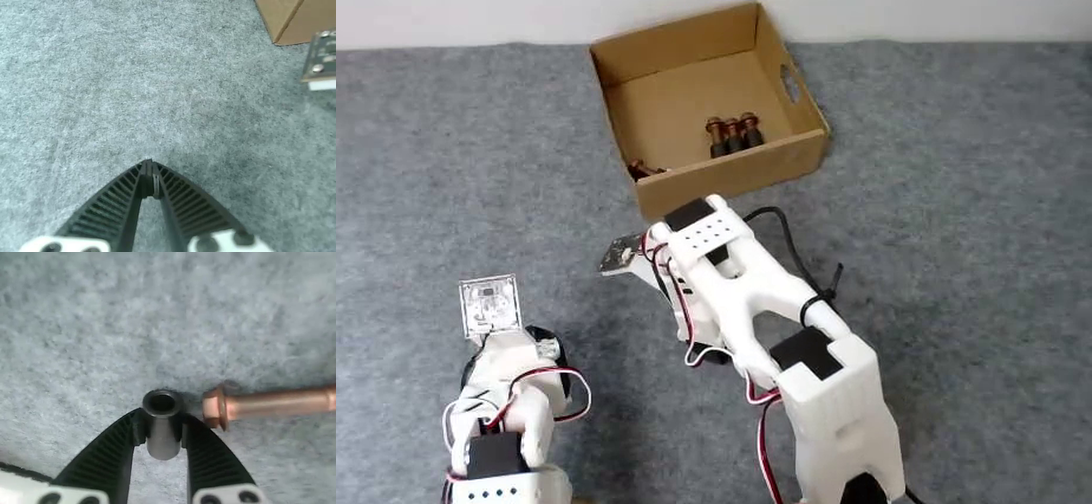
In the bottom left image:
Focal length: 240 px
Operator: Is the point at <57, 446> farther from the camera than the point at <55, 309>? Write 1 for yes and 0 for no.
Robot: 1
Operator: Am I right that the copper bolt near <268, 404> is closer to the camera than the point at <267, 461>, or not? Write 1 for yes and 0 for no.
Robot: 1
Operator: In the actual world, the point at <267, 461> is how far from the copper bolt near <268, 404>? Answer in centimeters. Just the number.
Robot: 4.6
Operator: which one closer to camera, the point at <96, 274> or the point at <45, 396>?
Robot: point at <96, 274>
